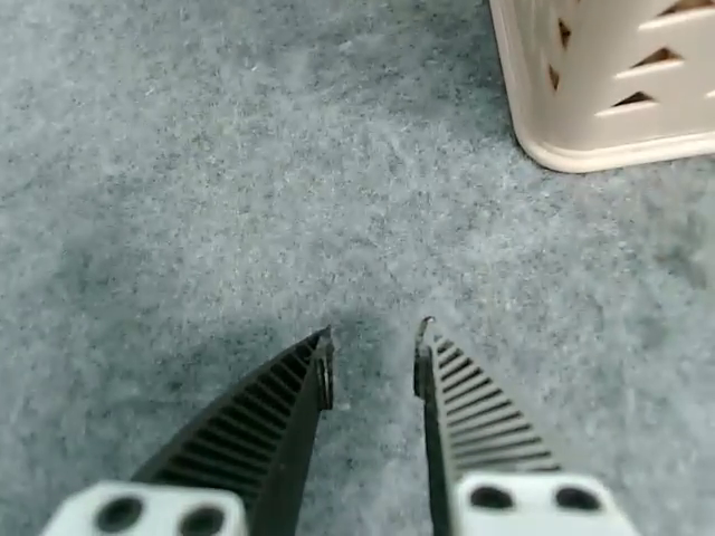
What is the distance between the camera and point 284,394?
Around 11.1 centimeters
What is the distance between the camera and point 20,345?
Around 17.3 centimeters
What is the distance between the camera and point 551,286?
Around 14.5 centimeters
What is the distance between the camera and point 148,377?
Around 16.1 centimeters
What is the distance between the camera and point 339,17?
Around 18.6 centimeters
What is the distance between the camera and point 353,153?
Around 16.9 centimeters
